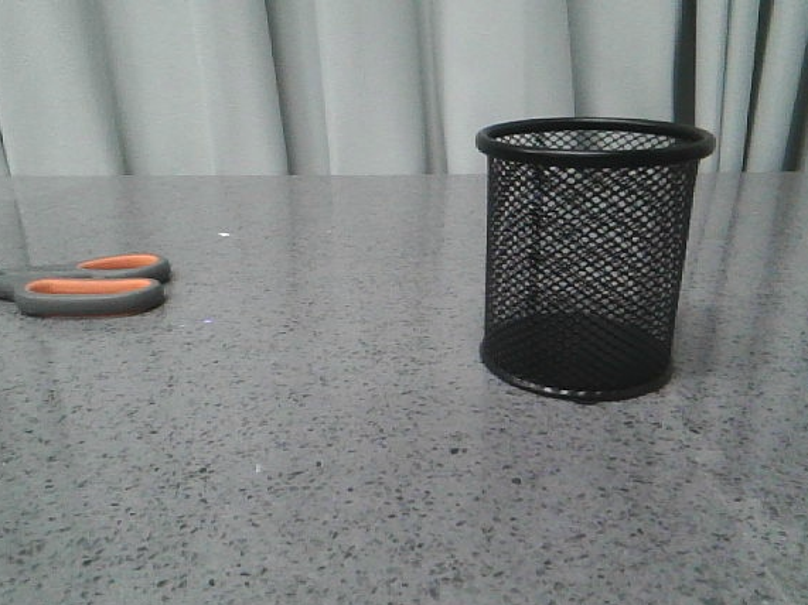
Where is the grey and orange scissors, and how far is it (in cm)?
(112, 284), 37.4 cm
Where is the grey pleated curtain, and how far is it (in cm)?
(57, 86), 63.7 cm
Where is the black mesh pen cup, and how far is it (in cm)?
(587, 249), 24.9 cm
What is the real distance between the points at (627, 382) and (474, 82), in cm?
45.6
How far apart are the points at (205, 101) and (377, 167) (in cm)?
18.3
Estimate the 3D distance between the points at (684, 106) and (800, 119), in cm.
11.7
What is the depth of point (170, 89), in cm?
68.5
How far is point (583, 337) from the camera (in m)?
0.260
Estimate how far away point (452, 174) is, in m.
0.690
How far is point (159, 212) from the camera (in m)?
0.723
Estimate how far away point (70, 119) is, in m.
0.648
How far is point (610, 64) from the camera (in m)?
0.677
